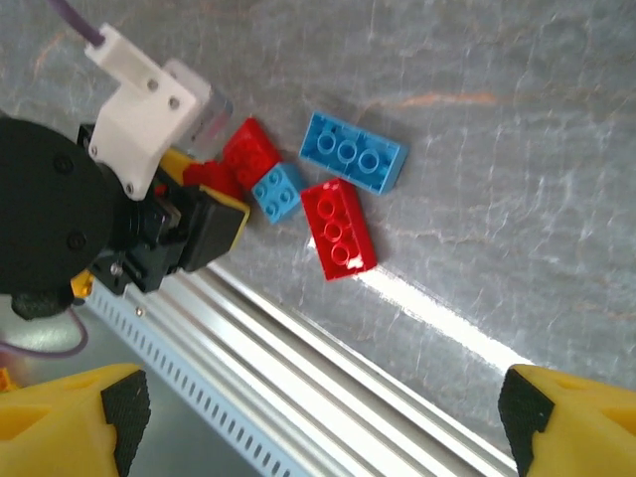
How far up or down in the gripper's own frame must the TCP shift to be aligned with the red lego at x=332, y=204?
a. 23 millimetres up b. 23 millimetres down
b
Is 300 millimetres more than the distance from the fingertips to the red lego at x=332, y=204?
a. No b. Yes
b
